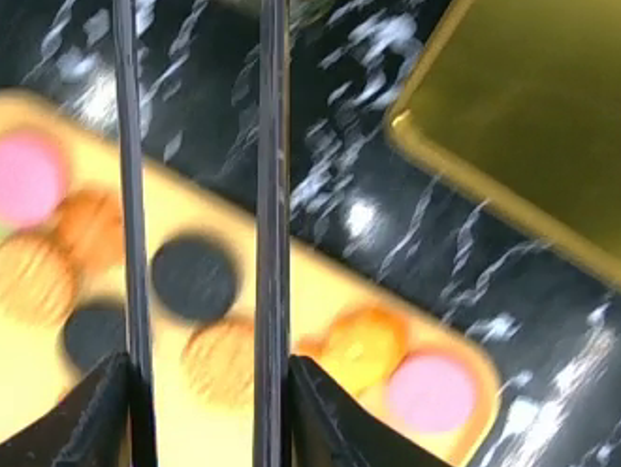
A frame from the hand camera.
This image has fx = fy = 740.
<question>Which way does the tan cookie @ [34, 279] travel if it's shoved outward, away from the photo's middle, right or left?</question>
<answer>Left</answer>
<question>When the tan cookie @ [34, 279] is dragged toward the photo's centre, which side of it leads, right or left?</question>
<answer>Right</answer>
